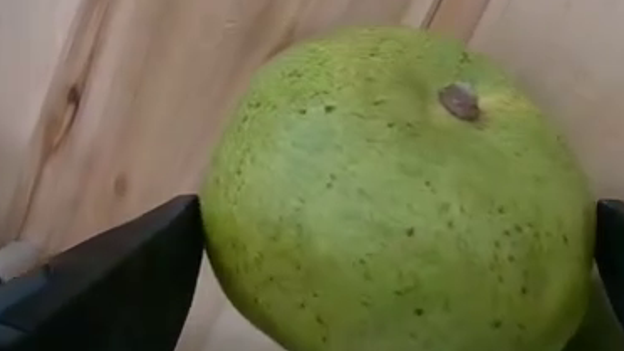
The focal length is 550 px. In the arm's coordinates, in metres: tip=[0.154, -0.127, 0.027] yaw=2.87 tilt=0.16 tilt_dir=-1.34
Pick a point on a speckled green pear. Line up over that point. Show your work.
Speckled green pear: at (391, 193)
Where the gripper would land: (411, 225)
Gap right in the picture ~ -0.003 m
Gap up in the picture ~ 0.016 m
Picture right, in the arm's axes = (cos(yaw), sin(yaw)) = (cos(2.87), sin(2.87)) = (-0.963, 0.268)
Picture up, in the arm's axes = (-sin(yaw), cos(yaw)) = (-0.268, -0.963)
Move = gap right * picture right + gap up * picture up = -0.003 * (-0.963, 0.268) + 0.016 * (-0.268, -0.963) = (-0.001, -0.016) m
New position = tip + move = (0.154, -0.127) + (-0.001, -0.016) = (0.153, -0.143) m
Length of the move = sqrt((-0.001)**2 + (-0.016)**2) = 0.016 m
Lined up before moving (within 0.02 m)? 0.016 < 0.02, so yes
